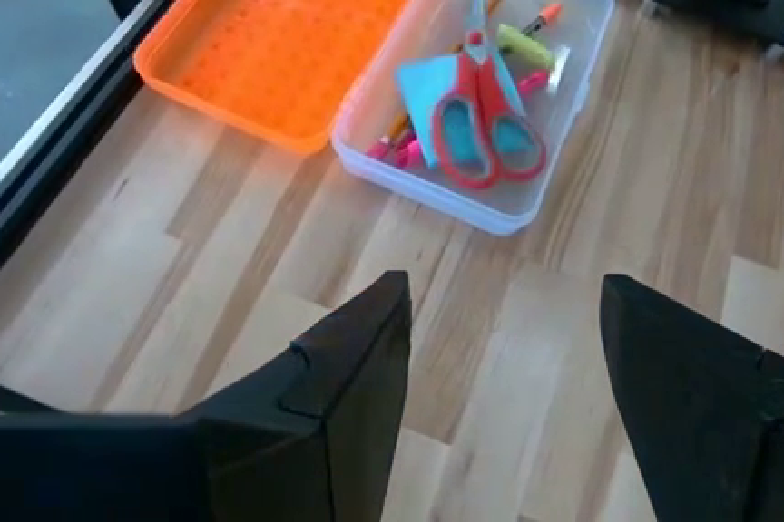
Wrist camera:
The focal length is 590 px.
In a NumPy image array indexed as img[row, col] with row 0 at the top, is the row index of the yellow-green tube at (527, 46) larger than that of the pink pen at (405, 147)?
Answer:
no
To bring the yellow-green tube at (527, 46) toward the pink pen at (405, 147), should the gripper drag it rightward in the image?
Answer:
no
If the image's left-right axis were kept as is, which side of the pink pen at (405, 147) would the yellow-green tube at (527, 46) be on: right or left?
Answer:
right
